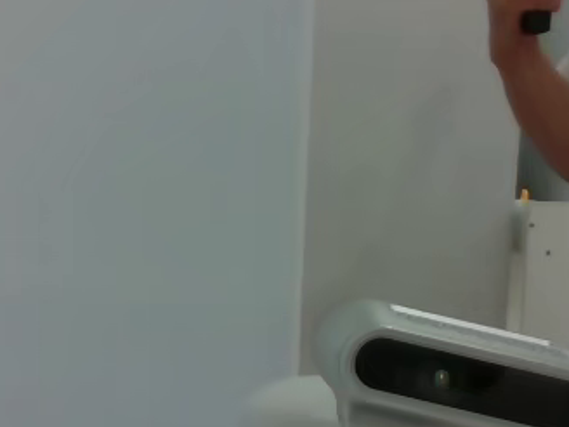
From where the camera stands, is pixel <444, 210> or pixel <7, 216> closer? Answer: Pixel <7, 216>.
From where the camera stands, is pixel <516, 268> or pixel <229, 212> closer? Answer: Pixel <229, 212>.
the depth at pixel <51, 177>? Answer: 0.743 metres.
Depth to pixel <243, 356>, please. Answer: 0.749 metres.
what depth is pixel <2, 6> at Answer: 0.739 metres.
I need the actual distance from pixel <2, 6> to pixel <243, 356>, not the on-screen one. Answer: 0.298 metres.
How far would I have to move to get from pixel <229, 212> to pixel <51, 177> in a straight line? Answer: 0.129 metres.
